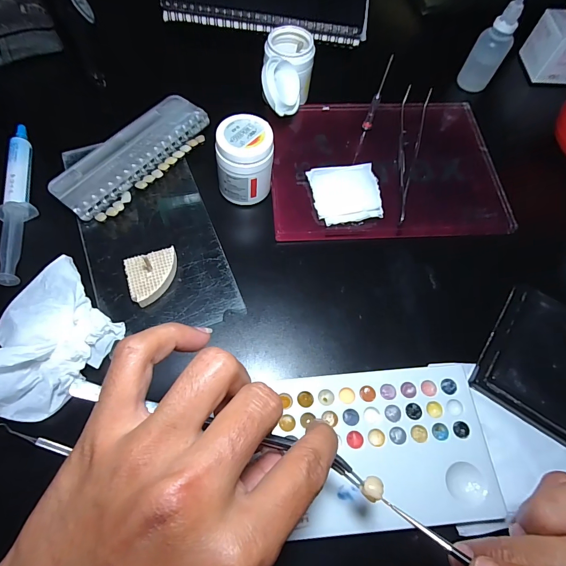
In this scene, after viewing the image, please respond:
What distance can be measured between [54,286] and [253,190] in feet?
0.538

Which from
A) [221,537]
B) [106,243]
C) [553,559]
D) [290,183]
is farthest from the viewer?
[290,183]

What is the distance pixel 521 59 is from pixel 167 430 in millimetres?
515

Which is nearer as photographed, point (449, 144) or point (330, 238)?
point (330, 238)

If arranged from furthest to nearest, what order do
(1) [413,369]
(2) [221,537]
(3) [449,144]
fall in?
(3) [449,144] → (1) [413,369] → (2) [221,537]

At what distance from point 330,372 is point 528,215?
266 millimetres

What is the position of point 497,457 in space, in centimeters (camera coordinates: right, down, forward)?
(13.6, 11.2, 21.7)

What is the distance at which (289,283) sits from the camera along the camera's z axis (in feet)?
0.888

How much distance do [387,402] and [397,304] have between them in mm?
80

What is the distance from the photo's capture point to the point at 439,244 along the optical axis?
29.6 centimetres

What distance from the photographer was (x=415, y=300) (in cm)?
27.2

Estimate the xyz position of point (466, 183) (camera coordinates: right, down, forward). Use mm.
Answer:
(158, -83, 323)

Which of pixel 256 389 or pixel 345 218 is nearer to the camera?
pixel 256 389

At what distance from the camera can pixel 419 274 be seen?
284 mm

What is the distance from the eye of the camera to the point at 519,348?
247 millimetres

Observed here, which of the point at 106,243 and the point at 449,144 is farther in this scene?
the point at 449,144

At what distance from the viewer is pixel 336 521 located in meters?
0.186

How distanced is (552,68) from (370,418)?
404 mm

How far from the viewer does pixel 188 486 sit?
0.319 ft

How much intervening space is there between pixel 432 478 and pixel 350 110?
1.052 feet

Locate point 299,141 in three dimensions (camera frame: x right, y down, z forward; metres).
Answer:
(0.013, -0.127, 0.333)

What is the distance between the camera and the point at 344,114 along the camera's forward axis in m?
0.352

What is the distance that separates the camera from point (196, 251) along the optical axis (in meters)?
0.268
